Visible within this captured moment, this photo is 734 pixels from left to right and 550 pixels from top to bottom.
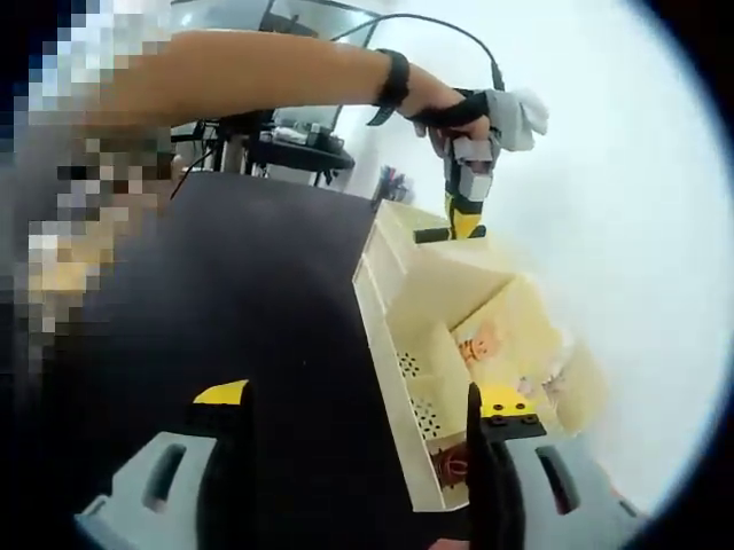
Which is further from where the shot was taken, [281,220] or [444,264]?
[281,220]

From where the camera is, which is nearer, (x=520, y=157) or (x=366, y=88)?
(x=366, y=88)

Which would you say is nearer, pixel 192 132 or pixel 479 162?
pixel 479 162

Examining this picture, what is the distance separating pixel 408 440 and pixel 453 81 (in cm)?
83.5

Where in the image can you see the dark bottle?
(431, 235)

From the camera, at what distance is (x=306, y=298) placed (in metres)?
0.334

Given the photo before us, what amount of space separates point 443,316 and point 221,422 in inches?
10.52

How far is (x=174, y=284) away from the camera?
0.255m

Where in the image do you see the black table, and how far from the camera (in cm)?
[265, 299], 30.4 cm

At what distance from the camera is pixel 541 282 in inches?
11.98

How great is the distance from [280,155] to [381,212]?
1.108 metres

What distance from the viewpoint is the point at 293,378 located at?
23.1 centimetres

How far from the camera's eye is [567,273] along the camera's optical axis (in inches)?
10.35

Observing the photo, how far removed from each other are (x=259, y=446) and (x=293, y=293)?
0.691 feet

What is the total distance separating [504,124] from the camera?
0.555 ft

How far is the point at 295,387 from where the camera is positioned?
22.3 centimetres

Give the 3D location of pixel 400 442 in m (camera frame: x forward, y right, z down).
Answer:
(0.196, 0.036, 0.164)

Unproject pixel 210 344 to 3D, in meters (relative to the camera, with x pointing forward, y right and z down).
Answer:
(0.220, -0.168, 0.075)

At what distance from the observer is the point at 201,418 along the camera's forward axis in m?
0.065
